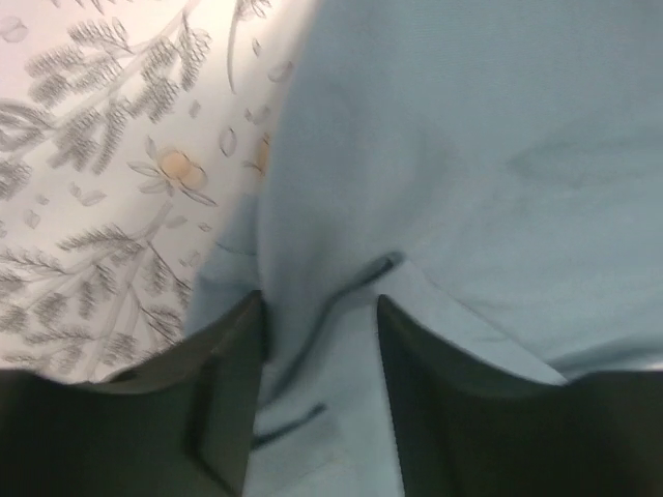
The picture puts the shirt at pixel x=467, y=155 at a depth of 6 in.
In the photo, the shirt at pixel x=467, y=155 is found to the right of the gripper.
